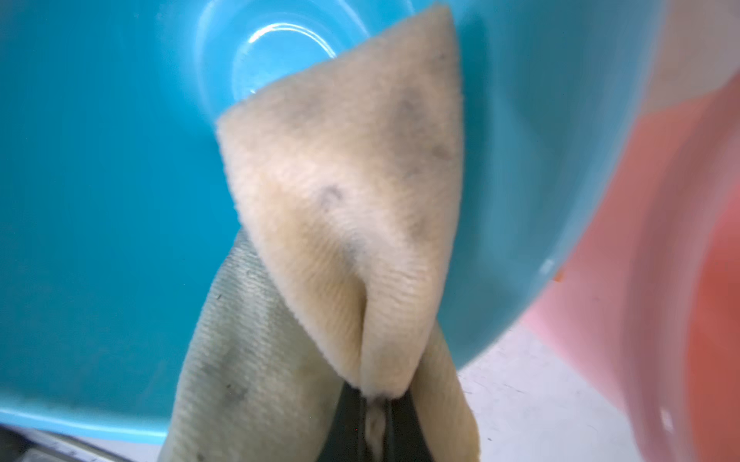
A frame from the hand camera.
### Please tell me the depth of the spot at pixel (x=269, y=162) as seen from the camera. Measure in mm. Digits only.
71

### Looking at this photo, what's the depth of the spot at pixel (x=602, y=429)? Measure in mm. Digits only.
309

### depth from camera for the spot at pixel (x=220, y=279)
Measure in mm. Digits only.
103

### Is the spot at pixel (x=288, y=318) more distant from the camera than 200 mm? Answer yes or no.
No.

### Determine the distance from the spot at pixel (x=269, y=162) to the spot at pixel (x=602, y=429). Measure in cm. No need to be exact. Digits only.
45

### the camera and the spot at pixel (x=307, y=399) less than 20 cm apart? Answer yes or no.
Yes.

